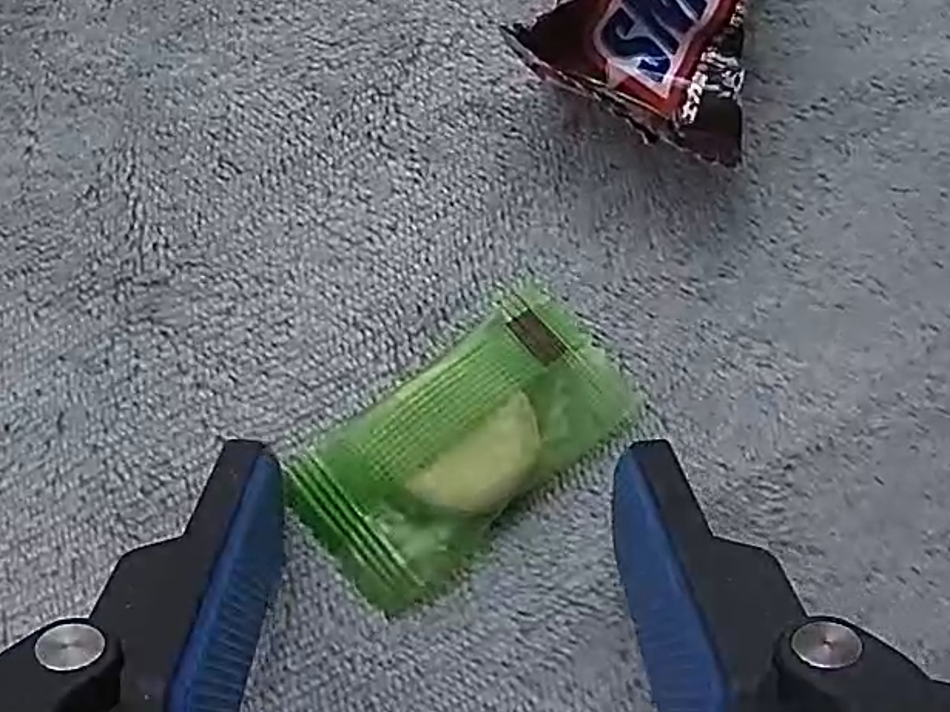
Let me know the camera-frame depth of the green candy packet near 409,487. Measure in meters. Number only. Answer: 0.121
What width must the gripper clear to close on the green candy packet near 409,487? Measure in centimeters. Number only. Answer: 2.2
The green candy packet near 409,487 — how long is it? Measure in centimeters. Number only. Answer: 4.7
